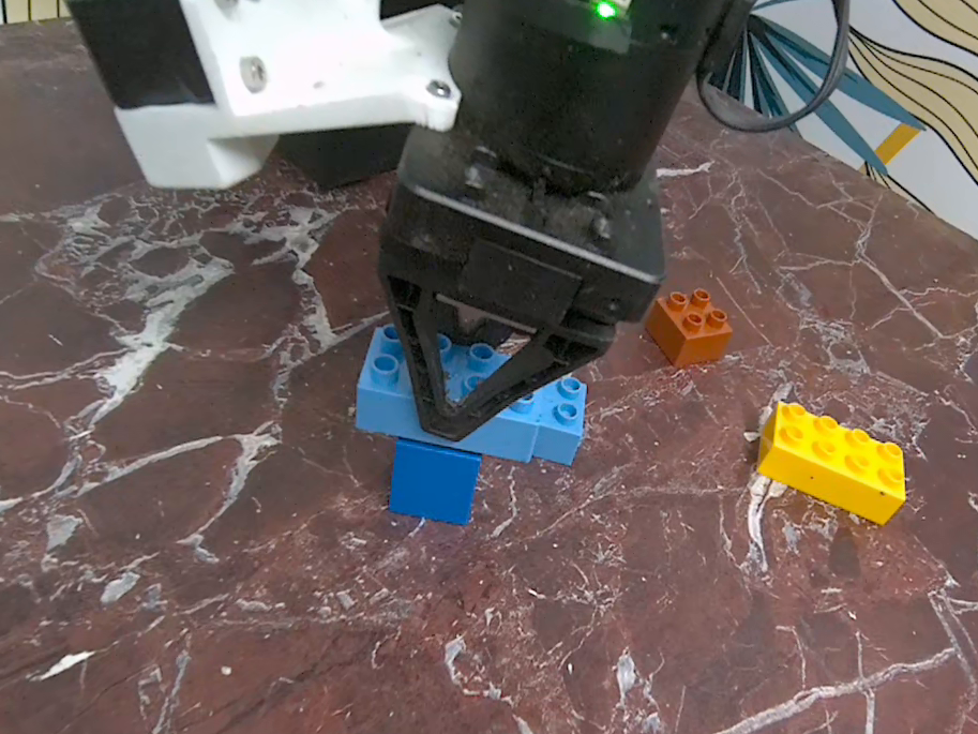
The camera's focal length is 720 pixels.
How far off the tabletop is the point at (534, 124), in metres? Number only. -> 0.163
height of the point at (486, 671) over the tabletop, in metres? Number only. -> 0.000
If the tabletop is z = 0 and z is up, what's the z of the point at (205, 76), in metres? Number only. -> 0.149
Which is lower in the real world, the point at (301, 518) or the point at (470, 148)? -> point at (301, 518)
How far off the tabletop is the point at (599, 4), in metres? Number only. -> 0.189
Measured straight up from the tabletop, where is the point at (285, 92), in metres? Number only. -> 0.149
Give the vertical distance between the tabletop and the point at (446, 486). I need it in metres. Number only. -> 0.017
